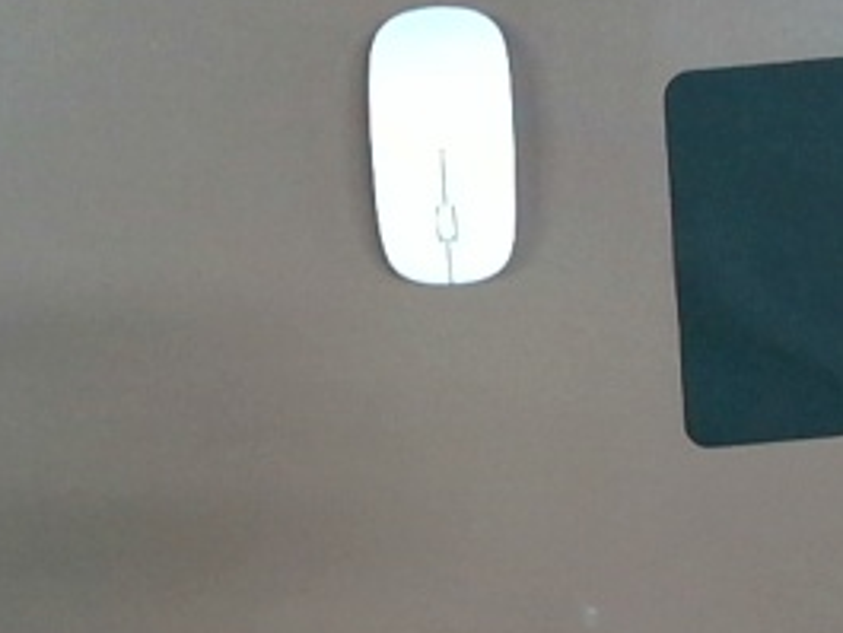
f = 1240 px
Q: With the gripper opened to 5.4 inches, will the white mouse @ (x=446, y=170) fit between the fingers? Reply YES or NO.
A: YES
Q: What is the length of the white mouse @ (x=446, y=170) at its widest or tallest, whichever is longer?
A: about 4.5 inches
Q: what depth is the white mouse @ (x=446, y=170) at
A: about 20.3 inches
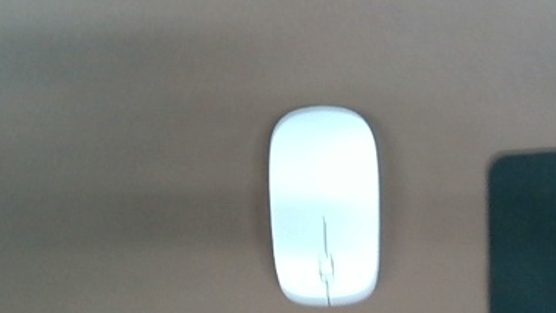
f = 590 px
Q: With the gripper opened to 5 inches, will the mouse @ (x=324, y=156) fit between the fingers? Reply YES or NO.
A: YES
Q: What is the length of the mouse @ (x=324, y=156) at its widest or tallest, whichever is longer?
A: about 4.6 inches
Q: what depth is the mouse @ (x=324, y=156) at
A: about 12.6 inches
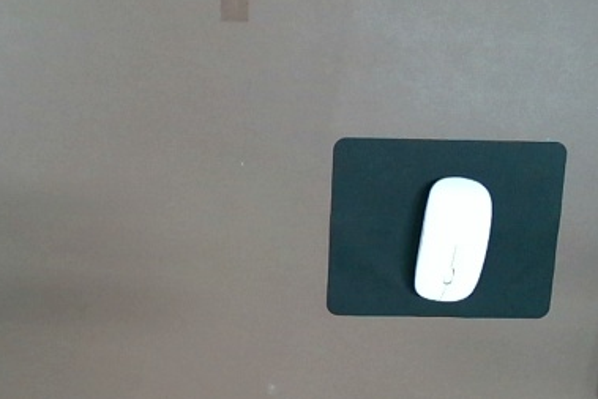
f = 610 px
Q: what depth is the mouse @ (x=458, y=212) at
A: about 20.9 inches
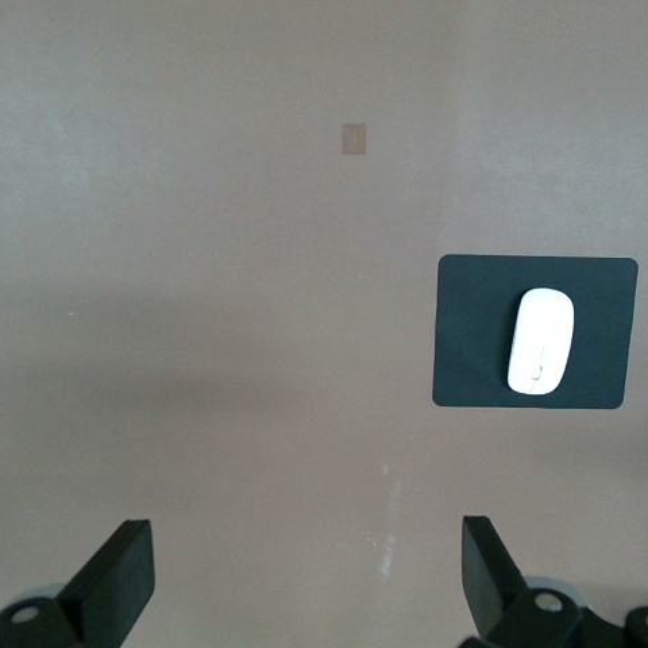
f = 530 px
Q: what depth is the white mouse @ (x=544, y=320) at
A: about 20.9 inches
